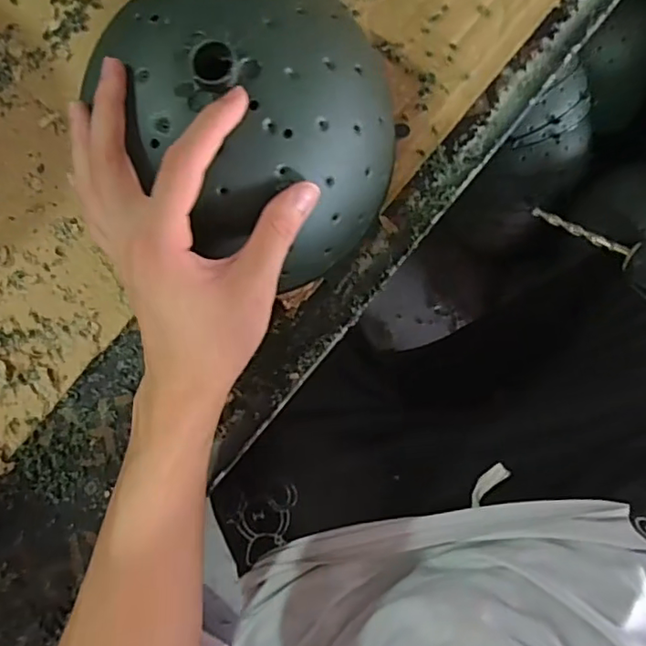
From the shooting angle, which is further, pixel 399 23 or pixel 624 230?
pixel 624 230

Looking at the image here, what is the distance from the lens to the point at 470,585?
0.408 meters

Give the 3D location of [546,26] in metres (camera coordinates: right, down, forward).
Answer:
(0.155, -0.207, 0.393)

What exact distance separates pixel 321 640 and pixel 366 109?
1.211ft

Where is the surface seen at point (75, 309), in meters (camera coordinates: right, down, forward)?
(-0.167, -0.009, 0.377)

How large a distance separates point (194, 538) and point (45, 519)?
0.134 meters

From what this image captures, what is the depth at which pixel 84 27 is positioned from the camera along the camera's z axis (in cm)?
38.1

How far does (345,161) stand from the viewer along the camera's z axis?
312 mm

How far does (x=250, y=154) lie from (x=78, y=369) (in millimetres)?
193

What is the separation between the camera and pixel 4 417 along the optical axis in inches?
14.73

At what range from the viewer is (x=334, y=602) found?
0.436 m

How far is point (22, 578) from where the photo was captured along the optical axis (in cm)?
37.5

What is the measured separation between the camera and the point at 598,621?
0.396 m

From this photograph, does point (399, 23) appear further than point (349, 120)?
Yes

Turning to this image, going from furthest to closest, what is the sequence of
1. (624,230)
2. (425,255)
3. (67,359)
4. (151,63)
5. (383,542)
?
(425,255), (624,230), (383,542), (67,359), (151,63)

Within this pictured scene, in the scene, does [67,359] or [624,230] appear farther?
[624,230]

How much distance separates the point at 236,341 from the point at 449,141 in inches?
8.30

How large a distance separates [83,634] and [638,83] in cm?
99.3

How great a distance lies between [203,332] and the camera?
0.280m

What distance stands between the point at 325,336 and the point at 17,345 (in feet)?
0.674

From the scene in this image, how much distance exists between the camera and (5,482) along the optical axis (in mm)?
374

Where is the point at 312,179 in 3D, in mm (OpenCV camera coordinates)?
(-6, -77, 302)

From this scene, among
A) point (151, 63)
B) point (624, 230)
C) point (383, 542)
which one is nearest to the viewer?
point (151, 63)
